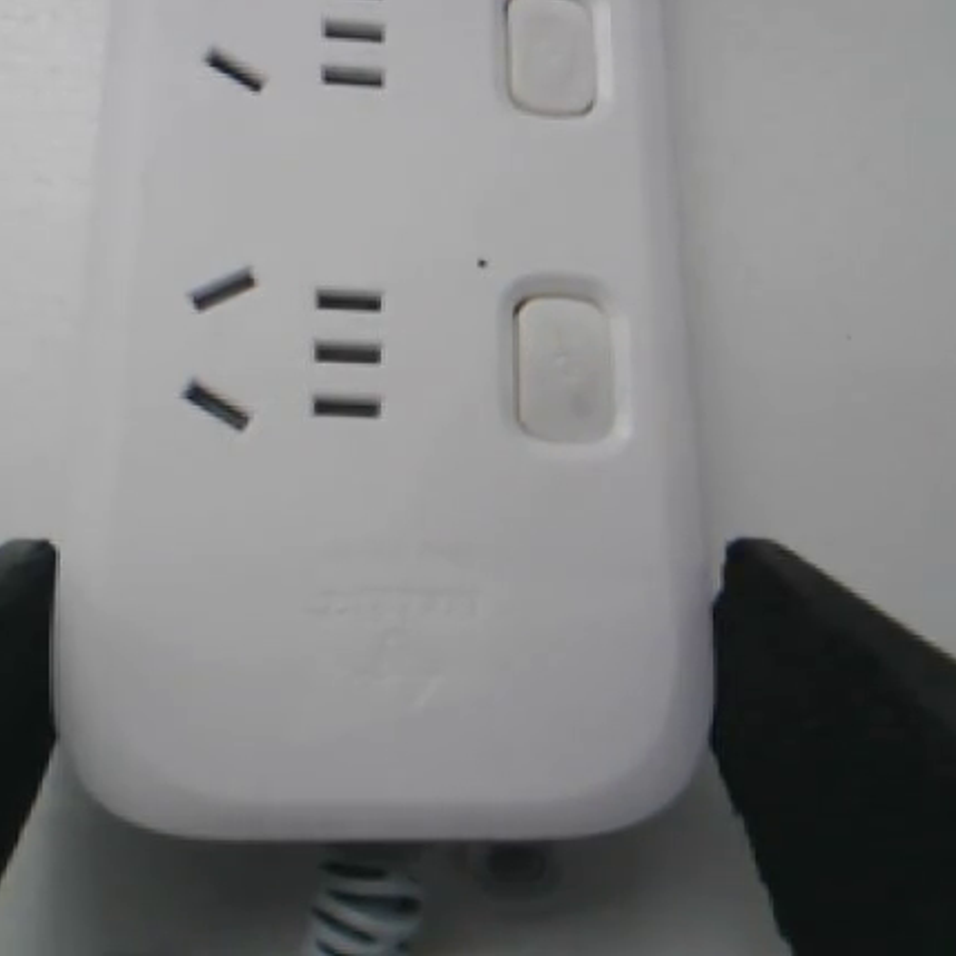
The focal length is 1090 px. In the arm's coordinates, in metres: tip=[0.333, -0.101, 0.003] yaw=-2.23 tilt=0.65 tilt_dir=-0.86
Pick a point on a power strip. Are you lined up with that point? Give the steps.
Power strip: at (388, 491)
Spot straight below the gripper: (398, 664)
Offset right in the picture ≈ -0.003 m
Offset up in the picture ≈ 0.018 m
Picture right, in the arm's axes = (cos(yaw), sin(yaw)) = (cos(-2.23), sin(-2.23)) = (-0.612, -0.790)
Picture up, in the arm's axes = (-sin(yaw), cos(yaw)) = (0.790, -0.612)
Move = offset right · picture right + offset up · picture up = -0.003 · (-0.612, -0.790) + 0.018 · (0.790, -0.612) = (0.016, -0.009) m
Target = tip + move = (0.333, -0.101) + (0.016, -0.009) = (0.349, -0.110) m
Distance to move = √(0.016² + (-0.009)²) = 0.018 m
Lined up (within 0.02 m)? 0.018 < 0.02, so yes
